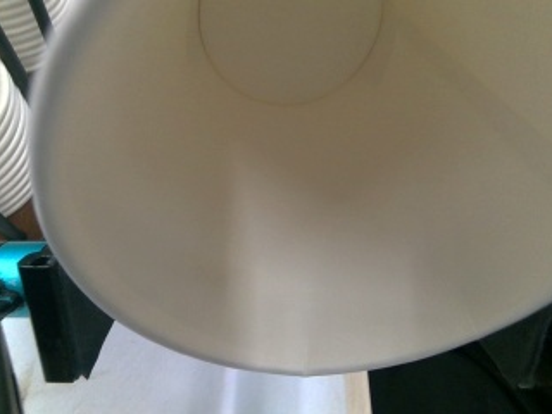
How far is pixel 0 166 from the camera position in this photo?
0.147 metres

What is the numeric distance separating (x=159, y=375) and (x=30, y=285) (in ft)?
0.370

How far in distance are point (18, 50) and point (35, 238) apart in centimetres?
10.6

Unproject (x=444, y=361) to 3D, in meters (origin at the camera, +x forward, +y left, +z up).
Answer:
(0.322, -0.139, -0.129)

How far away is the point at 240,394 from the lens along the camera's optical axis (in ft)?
0.548

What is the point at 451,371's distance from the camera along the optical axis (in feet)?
1.038

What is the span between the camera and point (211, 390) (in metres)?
0.165

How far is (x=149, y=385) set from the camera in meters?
0.161

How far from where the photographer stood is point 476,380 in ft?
1.029

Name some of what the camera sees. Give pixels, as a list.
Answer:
- cup (313,214)

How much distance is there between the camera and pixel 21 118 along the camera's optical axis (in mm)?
157

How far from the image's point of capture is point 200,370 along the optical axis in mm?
168

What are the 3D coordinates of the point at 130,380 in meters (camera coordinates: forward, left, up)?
(0.160, 0.064, -0.077)

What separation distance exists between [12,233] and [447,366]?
0.327 metres
